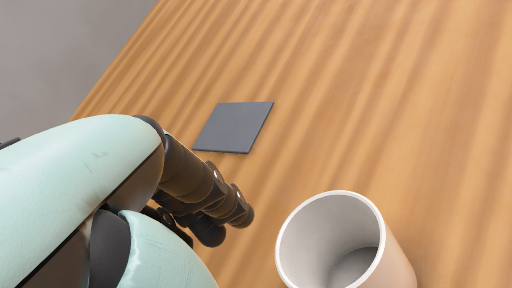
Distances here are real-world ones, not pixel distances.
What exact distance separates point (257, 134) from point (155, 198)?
1.382ft

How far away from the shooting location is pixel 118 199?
0.10 meters

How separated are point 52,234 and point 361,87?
53.3cm

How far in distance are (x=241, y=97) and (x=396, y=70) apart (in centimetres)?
23.6

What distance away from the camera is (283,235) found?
14.70 inches

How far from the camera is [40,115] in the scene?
2090 mm

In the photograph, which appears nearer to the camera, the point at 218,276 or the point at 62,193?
the point at 62,193

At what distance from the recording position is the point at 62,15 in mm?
2152

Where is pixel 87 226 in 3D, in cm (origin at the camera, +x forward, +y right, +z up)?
(8.2, -3.0, -1.5)

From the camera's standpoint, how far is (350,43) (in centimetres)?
63.7

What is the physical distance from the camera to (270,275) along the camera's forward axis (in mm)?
470

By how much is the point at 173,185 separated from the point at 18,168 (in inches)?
3.08

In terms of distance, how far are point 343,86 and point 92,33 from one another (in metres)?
1.98

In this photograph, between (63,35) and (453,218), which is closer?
(453,218)

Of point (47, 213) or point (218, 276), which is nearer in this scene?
point (47, 213)

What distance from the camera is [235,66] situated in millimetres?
755

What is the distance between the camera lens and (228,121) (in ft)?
2.17

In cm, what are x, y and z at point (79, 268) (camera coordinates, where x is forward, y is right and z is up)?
(7.5, -2.9, -2.1)

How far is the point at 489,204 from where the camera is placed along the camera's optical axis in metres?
0.40

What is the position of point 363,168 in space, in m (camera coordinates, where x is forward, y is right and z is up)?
(0.493, 0.116, -0.026)

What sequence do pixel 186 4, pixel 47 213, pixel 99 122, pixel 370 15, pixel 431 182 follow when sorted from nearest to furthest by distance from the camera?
pixel 47 213
pixel 99 122
pixel 431 182
pixel 370 15
pixel 186 4

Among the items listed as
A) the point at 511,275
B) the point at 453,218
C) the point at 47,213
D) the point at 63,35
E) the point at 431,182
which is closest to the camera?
the point at 47,213

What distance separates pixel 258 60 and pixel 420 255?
426 millimetres
